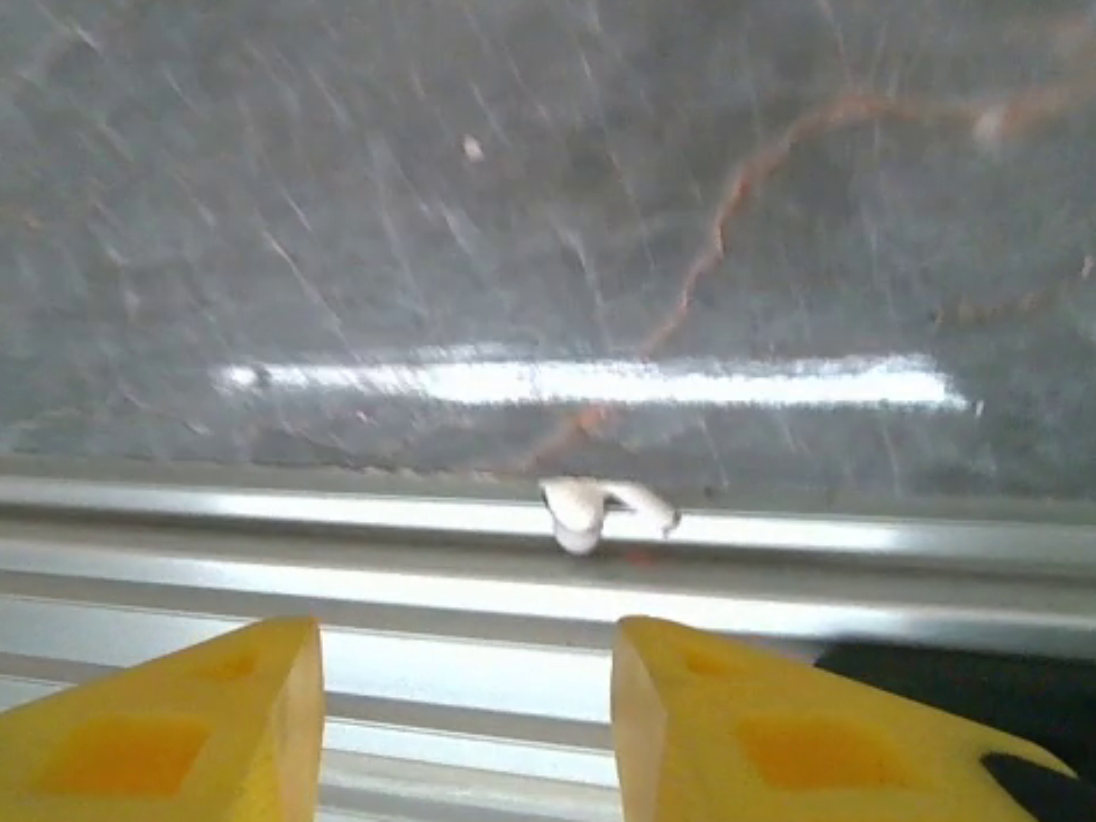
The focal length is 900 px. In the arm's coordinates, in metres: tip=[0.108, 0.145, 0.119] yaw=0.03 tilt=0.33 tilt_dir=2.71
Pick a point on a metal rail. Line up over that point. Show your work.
Metal rail: pixel (65, 546)
Spot straight below the gripper: (617, 338)
Gap right in the image ~ -0.150 m
Gap up in the image ~ -0.077 m
Image right, in the arm's axes = (cos(yaw), sin(yaw)) = (cos(0.03), sin(0.03)) = (1.000, 0.030)
Image up, in the arm's axes = (-sin(yaw), cos(yaw)) = (-0.030, 1.000)
Move = gap right * image right + gap up * image up = -0.150 * (1.000, 0.030) + (-0.077) * (-0.030, 1.000) = (-0.148, -0.082) m
New position = tip + move = (0.108, 0.145) + (-0.148, -0.082) = (-0.040, 0.063) m
Distance to move = sqrt((-0.148)**2 + (-0.082)**2) = 0.169 m
Lined up to begin with (within 0.02 m)? 0.169 >= 0.02, so no
